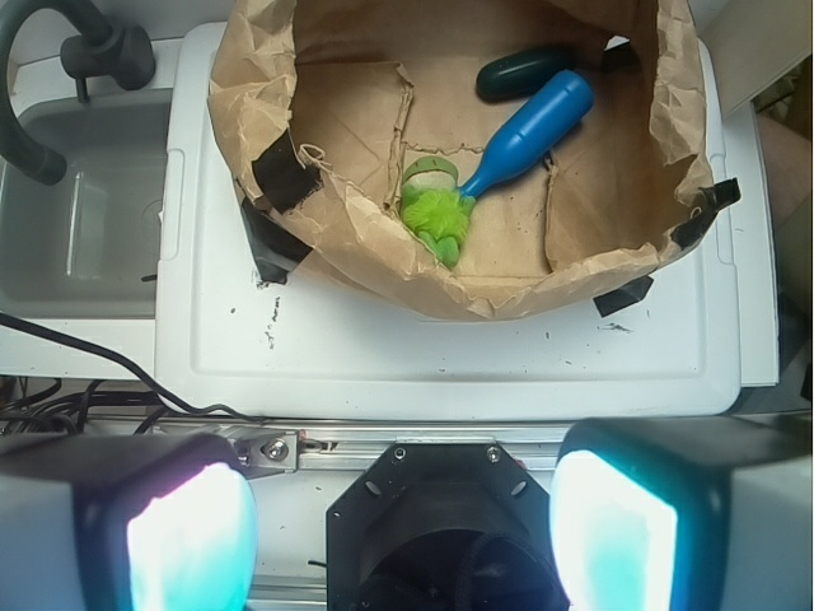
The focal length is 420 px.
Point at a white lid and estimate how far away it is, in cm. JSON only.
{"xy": [445, 355], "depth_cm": 28.9}
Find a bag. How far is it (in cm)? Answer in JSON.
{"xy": [380, 262], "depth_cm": 17.5}
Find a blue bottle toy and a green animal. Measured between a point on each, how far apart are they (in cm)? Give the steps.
Blue bottle toy: at (528, 130), depth ~ 26.8 cm
Green animal: at (435, 203), depth ~ 26.5 cm
Offset across the image ~ 7.8 cm
Depth offset = 26.8 - 26.5 = 0.3 cm
Straight-line distance = sqrt(offset across the image**2 + depth offset**2) = sqrt(7.8**2 + 0.3**2) = 7.8 cm
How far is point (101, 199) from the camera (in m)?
0.392
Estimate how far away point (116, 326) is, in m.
0.320
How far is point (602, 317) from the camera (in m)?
0.288
